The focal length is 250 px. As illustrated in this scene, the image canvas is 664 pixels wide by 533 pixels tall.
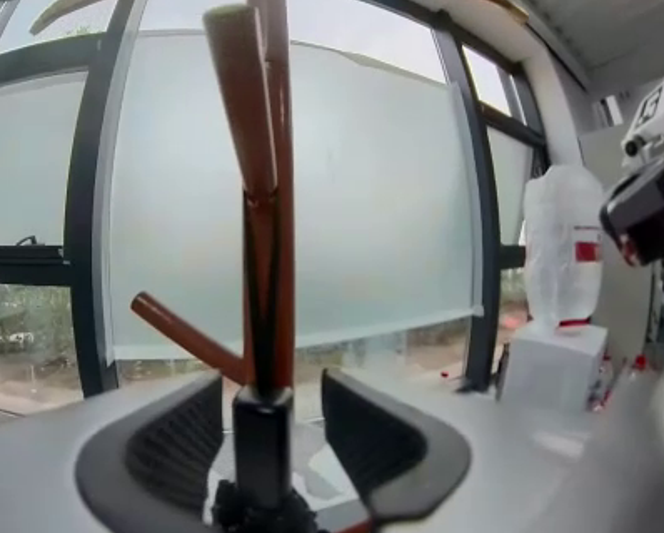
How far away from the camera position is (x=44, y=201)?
21.60 inches

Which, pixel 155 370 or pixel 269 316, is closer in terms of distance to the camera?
pixel 269 316

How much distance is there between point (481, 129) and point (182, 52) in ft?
4.87

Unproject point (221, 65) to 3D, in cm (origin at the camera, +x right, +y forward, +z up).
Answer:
(-4.0, 7.6, 8.1)

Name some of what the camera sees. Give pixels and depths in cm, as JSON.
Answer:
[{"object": "pole", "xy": [256, 186], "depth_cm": 12.2}]

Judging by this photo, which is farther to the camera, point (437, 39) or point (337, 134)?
point (437, 39)

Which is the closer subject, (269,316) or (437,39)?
(269,316)

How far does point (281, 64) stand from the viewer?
0.14 metres

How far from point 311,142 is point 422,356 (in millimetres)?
1136

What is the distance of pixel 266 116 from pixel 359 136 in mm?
1025

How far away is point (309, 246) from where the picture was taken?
3.015 ft

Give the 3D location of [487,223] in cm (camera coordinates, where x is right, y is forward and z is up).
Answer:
(80.1, 123.5, 20.4)

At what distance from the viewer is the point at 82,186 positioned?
48.1 cm

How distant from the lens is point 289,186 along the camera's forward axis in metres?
0.14

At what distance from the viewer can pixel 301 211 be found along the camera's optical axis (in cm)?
89.7

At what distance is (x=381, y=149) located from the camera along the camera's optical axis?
1.04 meters

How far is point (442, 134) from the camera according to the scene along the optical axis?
3.960 feet

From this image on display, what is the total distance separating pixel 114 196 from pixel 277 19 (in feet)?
2.77
